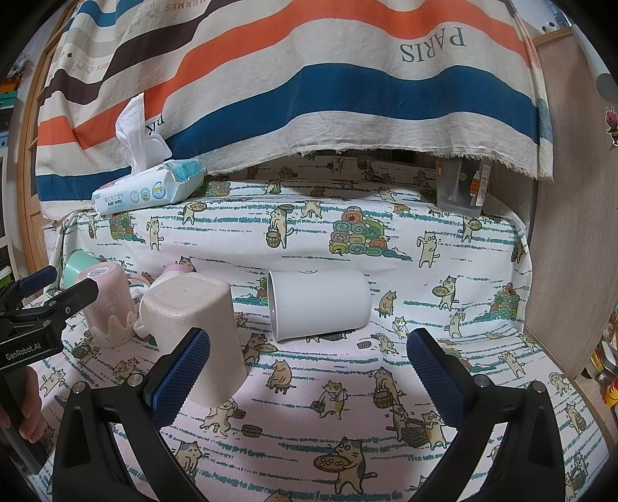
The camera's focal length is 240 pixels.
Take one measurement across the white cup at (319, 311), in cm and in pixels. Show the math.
Actual span: about 7.1 cm
Edge pixels: (318, 271), (320, 334)
Span in pixels = sqrt((320 - 318)^2 + (334 - 271)^2) = 63 px
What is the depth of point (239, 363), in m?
0.198
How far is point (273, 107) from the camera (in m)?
0.283
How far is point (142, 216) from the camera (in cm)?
30.6
